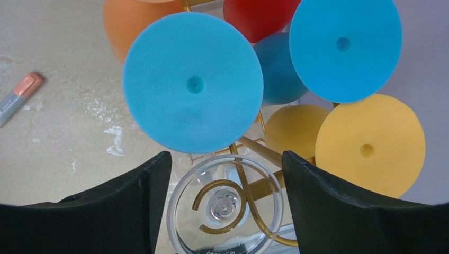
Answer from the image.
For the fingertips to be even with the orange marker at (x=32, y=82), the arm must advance 0.231 meters.
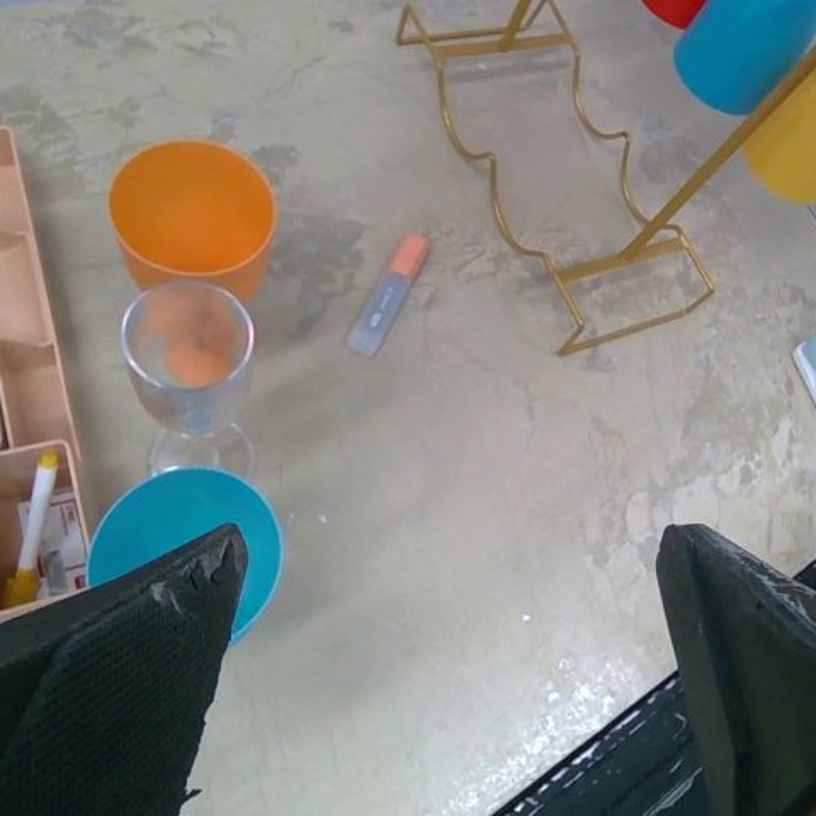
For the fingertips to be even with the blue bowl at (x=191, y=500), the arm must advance 0.123 meters.
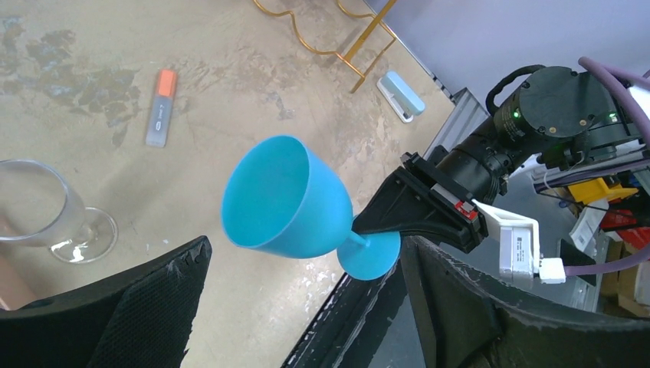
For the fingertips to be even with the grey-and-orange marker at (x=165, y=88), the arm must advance 0.333 meters.
